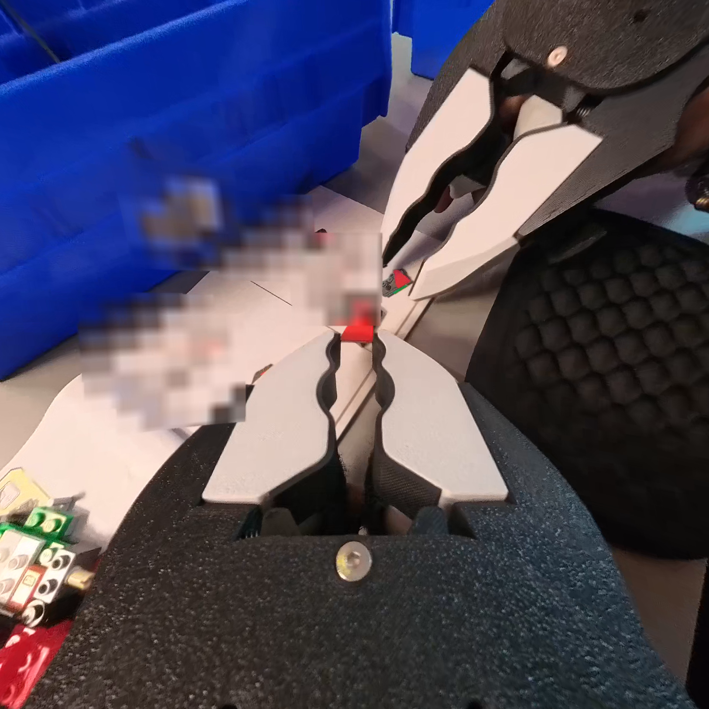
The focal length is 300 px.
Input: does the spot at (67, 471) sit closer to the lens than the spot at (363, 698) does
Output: No.
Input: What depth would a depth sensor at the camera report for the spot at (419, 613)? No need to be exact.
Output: That's 4 cm.
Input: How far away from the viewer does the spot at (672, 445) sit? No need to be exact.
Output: It's 13 cm away.
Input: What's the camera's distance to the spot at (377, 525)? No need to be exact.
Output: About 14 cm from the camera.
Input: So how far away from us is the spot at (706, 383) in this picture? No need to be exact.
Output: Looks like 14 cm.
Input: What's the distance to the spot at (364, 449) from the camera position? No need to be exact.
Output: Looks like 15 cm.
